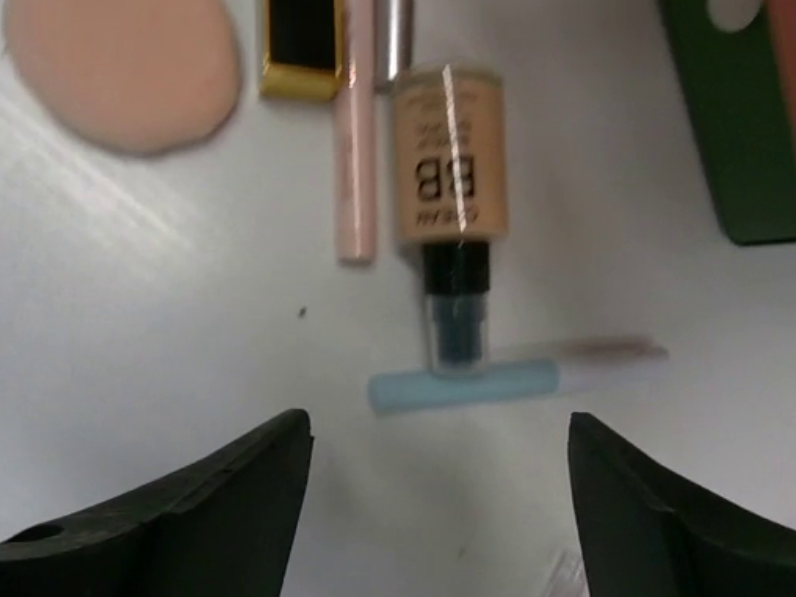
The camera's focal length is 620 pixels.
[request] Question for the scene: gripper goes 2 inches ahead in its facing direction — is the beige BB bottle still beyond it? True or false?
[reply] true
[request] If the end effector travels 1 inch straight along where it's pointed, does it stop short of the blue stick? True or false?
[reply] true
[request] Looking at this frame, how far are the fingertips from the black-and-gold compact? A rough figure will do. Don't use digits.
[reply] five inches
[request] What is the projected distance from the fingertips to the round peach puff along the approach direction? A rough figure will do. Don't use digits.
[reply] four inches
[request] How far left or right should I steer the arm to line up with the round peach puff? A rough figure will do. Don't use digits.
[reply] four inches left
[request] Before grasping the pink pencil, does the gripper need to go left? True or false?
[reply] true
[request] How far forward of the tool tip is the pink pencil, along the tool axis? A rough figure will do. Don't use digits.
[reply] four inches
